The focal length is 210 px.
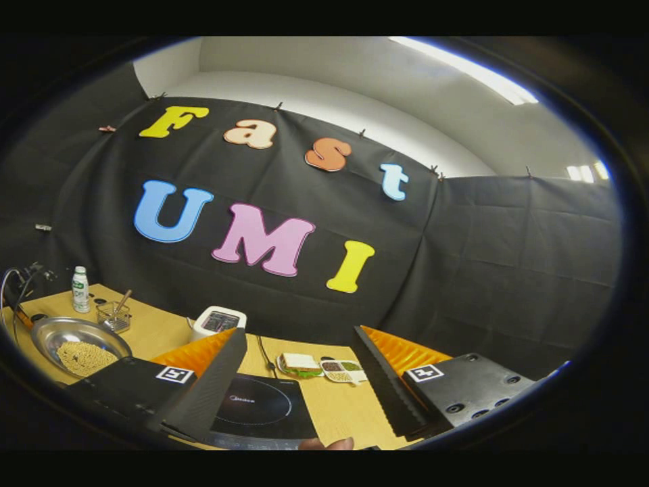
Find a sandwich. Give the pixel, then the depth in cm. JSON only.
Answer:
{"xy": [295, 364], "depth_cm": 51.1}

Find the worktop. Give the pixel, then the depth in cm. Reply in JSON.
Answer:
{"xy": [163, 331], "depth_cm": 45.6}

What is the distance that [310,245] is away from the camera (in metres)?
0.850

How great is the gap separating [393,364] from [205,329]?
19.10 inches

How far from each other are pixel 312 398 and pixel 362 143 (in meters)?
1.239

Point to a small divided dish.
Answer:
(343,369)

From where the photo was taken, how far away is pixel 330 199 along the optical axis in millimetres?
882

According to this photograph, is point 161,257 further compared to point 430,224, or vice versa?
point 430,224

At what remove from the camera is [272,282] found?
0.799 m

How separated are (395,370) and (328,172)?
0.918 metres

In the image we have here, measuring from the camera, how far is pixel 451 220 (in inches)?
38.05

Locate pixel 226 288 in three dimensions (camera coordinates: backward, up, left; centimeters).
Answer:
(-73.6, -20.1, 39.2)

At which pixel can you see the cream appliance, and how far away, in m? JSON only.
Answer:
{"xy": [217, 321], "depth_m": 0.478}

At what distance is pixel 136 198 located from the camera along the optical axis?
0.587m

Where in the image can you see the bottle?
[80, 290]

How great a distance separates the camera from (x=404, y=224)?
3.360 ft

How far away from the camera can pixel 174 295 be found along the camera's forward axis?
0.662 m

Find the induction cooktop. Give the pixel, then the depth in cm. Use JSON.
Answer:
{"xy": [261, 409], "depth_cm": 26.2}

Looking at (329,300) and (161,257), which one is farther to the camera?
(329,300)

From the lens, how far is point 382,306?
3.271 ft

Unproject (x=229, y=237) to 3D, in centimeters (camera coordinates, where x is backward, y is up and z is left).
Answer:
(-74.4, 3.4, 36.9)

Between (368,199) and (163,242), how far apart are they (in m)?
0.953
